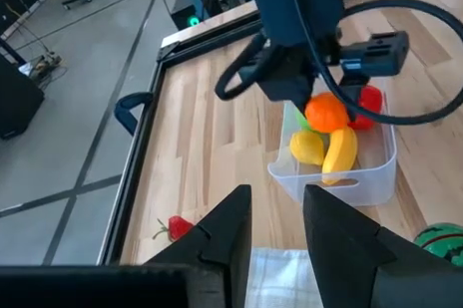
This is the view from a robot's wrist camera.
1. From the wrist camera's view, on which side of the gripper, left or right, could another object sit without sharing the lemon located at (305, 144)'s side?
left
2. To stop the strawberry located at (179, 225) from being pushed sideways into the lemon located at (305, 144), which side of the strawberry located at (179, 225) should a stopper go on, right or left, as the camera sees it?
right
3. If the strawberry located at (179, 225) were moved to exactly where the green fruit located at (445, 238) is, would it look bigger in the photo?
yes
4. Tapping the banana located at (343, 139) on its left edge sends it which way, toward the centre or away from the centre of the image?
away from the centre
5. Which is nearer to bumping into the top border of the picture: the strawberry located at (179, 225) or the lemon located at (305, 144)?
the lemon
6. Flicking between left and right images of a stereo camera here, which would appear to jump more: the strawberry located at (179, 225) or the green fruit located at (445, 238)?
the green fruit
